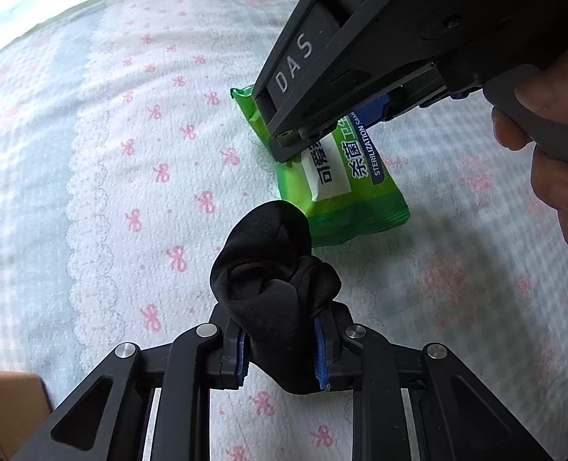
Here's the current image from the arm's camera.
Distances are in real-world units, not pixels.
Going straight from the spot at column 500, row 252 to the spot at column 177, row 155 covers 10.2in.
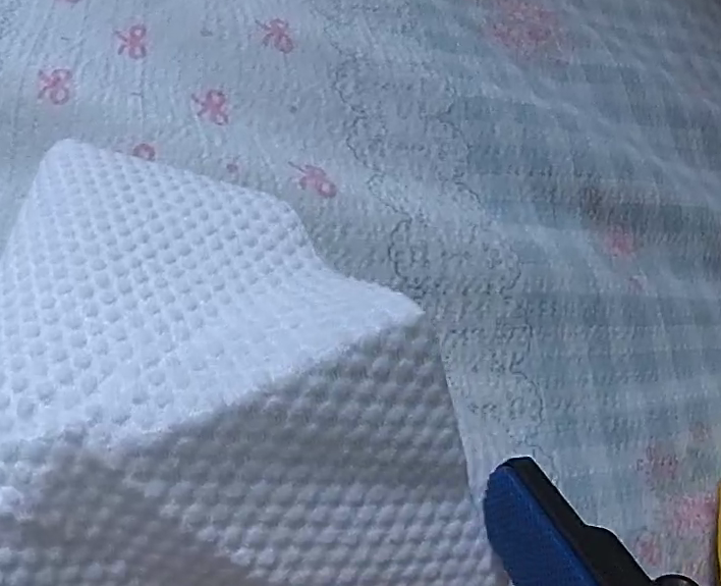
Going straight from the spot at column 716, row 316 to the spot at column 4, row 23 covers 10.6in.
